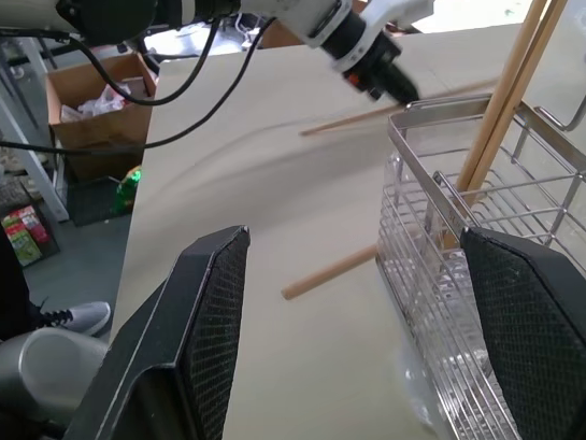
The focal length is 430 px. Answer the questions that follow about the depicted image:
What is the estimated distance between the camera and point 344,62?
1.308 feet

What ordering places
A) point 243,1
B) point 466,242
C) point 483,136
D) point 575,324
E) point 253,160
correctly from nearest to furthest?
1. point 575,324
2. point 466,242
3. point 483,136
4. point 243,1
5. point 253,160

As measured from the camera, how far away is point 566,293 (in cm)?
6.7

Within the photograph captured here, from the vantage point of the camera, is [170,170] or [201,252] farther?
[170,170]

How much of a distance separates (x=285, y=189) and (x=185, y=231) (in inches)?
4.21

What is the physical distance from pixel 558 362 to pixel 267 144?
0.440 m

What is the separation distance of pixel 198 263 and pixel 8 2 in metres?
0.306

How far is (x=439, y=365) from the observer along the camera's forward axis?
260 millimetres

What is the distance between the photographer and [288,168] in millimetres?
452

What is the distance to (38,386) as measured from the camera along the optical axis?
1.330ft

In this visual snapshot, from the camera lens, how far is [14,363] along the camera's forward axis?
38.7cm

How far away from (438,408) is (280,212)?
0.215m

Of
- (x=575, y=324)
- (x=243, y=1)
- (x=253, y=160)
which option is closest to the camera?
(x=575, y=324)

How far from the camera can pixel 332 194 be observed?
1.379 ft

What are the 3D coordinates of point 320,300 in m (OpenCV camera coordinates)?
(0.022, 0.063, 0.330)

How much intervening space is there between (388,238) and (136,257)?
218 mm

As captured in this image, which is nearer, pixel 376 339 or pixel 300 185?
pixel 376 339

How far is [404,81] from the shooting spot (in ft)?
1.379

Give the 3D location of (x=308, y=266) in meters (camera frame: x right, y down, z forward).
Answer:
(0.013, 0.039, 0.355)

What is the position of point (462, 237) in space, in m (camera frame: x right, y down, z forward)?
(0.041, 0.004, 0.102)

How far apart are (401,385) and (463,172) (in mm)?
143

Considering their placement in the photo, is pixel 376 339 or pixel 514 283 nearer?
pixel 514 283

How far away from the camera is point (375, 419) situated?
0.263 meters
